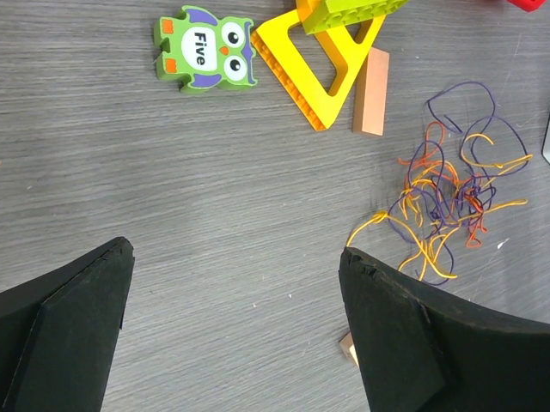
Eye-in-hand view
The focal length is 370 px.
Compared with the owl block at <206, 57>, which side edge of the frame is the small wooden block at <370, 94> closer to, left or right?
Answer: Right.
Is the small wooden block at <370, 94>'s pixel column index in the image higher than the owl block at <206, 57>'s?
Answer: Yes.
